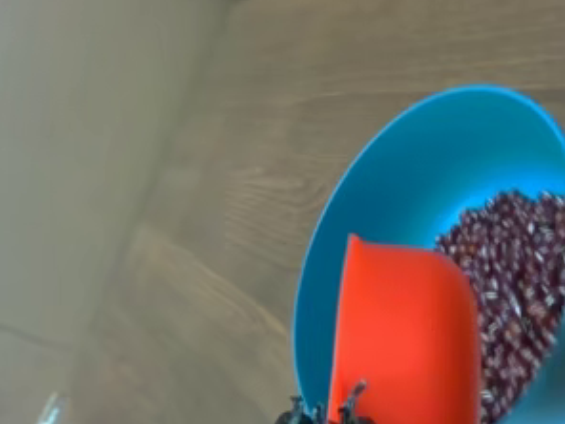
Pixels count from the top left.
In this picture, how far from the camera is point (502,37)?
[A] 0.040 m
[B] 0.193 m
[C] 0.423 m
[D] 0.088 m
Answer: [C]
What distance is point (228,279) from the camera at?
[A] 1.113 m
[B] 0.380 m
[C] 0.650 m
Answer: [C]
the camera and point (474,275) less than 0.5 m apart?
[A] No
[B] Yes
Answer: [B]
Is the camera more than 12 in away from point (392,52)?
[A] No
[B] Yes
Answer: [B]
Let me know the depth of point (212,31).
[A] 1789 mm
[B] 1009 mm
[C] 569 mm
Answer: [B]
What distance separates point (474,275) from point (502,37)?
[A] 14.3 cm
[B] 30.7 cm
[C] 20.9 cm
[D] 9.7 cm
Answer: [C]
